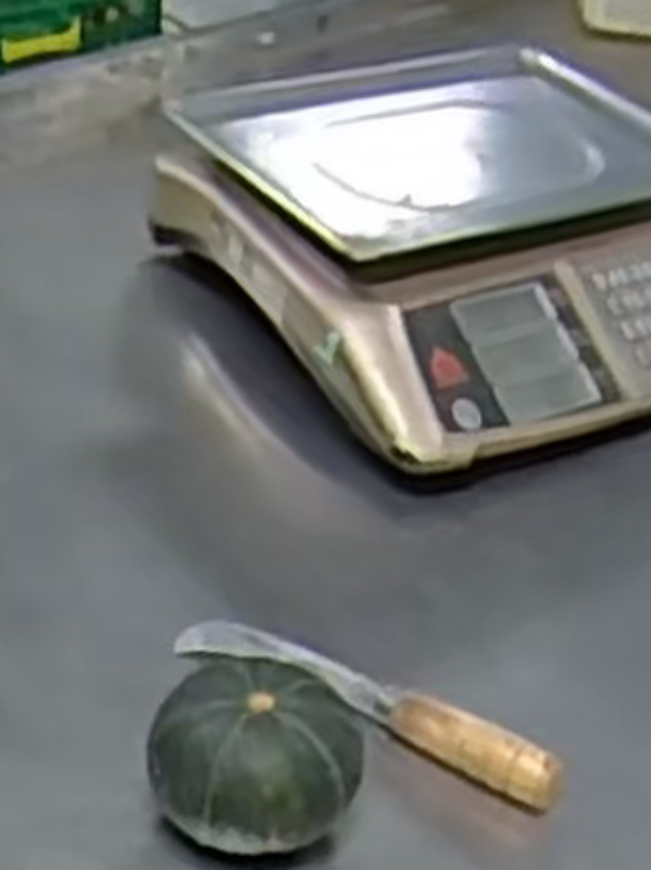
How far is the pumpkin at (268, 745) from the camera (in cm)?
72.4
